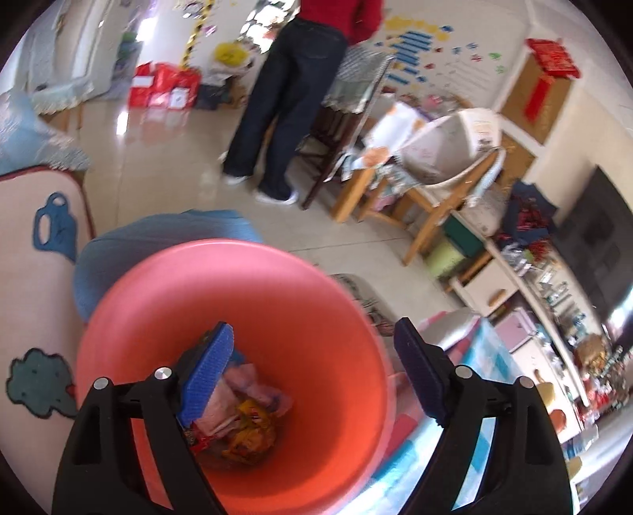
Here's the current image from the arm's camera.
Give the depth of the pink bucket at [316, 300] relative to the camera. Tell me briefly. It's about 221 mm away.
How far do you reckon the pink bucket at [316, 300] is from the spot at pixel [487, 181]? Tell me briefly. About 1338 mm apart.
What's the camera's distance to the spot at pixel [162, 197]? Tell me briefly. Close to 971 mm.
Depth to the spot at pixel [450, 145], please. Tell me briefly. I'd say 1073 mm.
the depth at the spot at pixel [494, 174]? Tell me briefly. About 1015 mm from the camera.
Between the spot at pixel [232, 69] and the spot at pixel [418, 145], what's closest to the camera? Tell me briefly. The spot at pixel [418, 145] is the nearer one.
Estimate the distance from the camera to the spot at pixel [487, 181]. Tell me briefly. I'd say 1033 mm.
